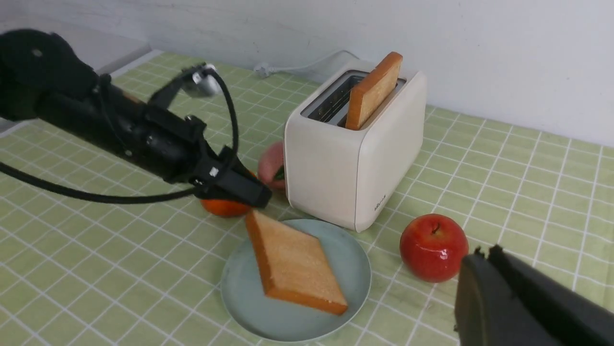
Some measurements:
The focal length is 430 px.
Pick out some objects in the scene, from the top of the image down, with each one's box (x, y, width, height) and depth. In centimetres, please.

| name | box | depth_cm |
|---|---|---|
| bread slice | [345, 52, 58, 78] | 49.8 |
| white toaster | [283, 60, 144, 172] | 53.3 |
| pink fruit | [258, 141, 28, 49] | 63.7 |
| bread slice | [245, 210, 103, 105] | 48.2 |
| red apple | [400, 213, 69, 70] | 50.4 |
| gray plate | [221, 219, 150, 124] | 53.5 |

